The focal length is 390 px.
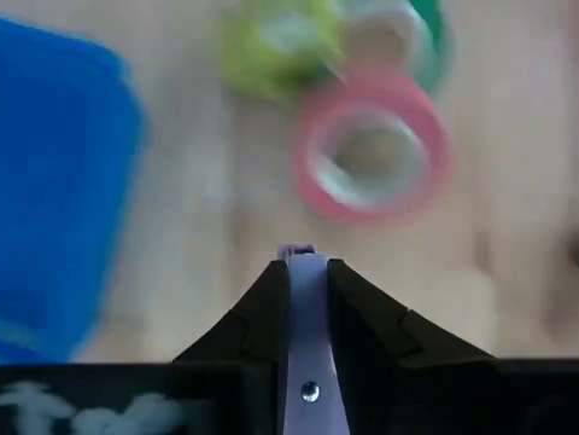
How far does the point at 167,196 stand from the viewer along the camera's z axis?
20.5 centimetres

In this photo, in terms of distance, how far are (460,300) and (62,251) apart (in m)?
0.209

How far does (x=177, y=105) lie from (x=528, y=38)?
6.99 inches

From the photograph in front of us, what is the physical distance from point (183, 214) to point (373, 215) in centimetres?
9.8

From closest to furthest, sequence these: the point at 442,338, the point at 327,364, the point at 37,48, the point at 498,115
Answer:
the point at 442,338, the point at 327,364, the point at 37,48, the point at 498,115

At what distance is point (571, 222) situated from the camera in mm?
198

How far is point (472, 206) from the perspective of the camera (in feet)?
0.652

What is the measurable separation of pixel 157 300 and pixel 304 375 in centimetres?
13.8

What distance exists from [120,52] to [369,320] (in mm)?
197

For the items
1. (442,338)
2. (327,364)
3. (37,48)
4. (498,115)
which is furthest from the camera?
(498,115)

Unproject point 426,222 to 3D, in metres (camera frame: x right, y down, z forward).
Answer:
(0.069, 0.003, 0.200)

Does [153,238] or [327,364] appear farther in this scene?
[153,238]

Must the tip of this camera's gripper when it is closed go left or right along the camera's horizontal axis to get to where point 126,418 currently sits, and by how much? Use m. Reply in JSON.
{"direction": "left", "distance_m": 0.021}

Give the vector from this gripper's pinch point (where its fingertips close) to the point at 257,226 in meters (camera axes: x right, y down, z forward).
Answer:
(-0.023, -0.014, 0.095)

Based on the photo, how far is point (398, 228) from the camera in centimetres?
20.0

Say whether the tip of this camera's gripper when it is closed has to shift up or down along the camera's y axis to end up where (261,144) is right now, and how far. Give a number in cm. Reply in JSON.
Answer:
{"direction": "up", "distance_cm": 5.6}

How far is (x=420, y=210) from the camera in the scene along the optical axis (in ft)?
0.654

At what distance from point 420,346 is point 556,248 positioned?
175 mm

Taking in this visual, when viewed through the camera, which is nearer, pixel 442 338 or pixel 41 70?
pixel 442 338

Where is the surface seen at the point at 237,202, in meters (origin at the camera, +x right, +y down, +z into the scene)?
(-0.027, -0.008, 0.204)

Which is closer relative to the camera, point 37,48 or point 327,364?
point 327,364

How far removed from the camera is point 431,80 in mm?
196

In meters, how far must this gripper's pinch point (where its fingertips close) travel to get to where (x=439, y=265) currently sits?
0.114

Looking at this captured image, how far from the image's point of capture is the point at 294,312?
0.305ft

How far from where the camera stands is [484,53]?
0.638 ft

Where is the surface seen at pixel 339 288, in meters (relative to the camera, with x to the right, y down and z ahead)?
(0.011, 0.016, 0.089)

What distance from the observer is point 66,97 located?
0.664ft
